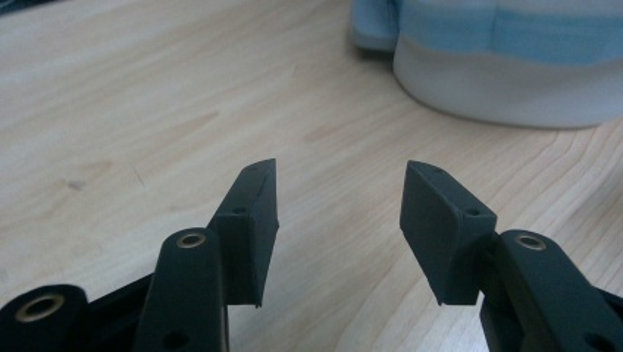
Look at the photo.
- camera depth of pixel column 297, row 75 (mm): 236
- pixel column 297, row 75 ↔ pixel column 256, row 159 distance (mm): 81
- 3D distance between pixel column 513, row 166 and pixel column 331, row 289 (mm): 141
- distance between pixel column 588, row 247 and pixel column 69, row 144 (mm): 306
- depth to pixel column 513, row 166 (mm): 200
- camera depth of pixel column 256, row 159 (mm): 194
